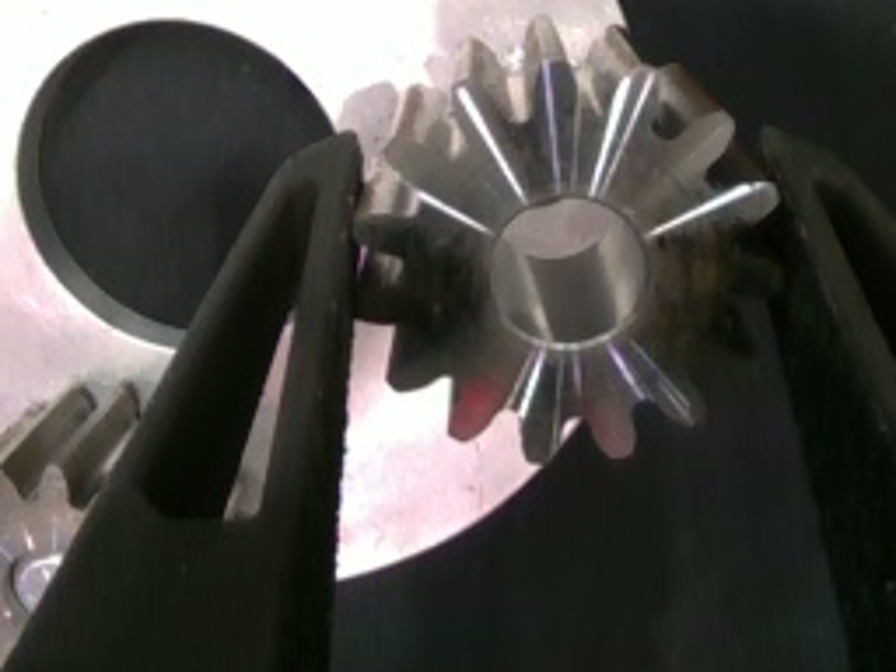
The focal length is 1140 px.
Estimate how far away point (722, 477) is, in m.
0.180
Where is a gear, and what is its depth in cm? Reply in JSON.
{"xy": [547, 222], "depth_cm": 10.5}
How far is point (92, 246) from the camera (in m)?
0.178
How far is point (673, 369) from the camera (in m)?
0.108
